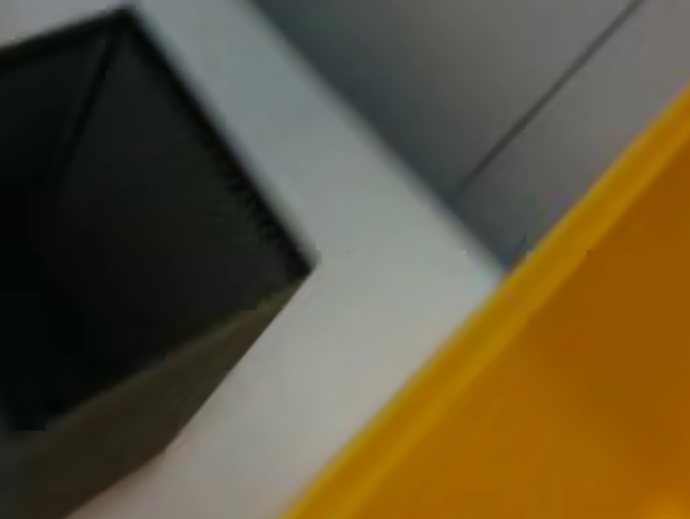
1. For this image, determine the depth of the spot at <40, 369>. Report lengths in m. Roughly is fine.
The depth is 0.31 m.
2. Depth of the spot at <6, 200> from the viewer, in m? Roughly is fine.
Estimated at 0.28 m.
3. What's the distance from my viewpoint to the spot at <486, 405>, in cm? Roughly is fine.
I'd say 37 cm.
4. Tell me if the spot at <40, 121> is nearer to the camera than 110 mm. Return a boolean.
False
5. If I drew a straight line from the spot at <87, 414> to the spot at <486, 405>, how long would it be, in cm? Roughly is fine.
It comes to 18 cm.
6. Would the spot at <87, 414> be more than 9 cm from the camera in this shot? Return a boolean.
True
